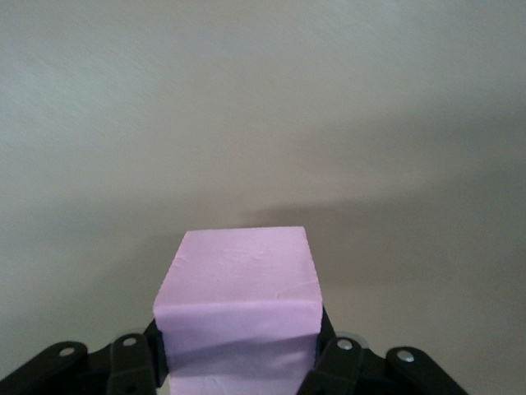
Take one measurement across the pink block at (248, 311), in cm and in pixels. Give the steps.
Actual size ≈ 6.1 cm
Endpoints: (154, 311), (321, 311)
Apparent size = 321 - 154 = 167 px
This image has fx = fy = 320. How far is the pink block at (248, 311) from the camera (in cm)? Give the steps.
Depth = focal length * actual size / apparent size = 320 * 6.1 / 167 = 11.7 cm
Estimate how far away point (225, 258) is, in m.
0.14
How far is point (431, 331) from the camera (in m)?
0.26
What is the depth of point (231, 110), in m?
0.21
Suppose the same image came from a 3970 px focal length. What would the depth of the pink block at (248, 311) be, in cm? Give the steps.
Depth = focal length * actual size / apparent size = 3970 * 6.1 / 167 = 145.0 cm
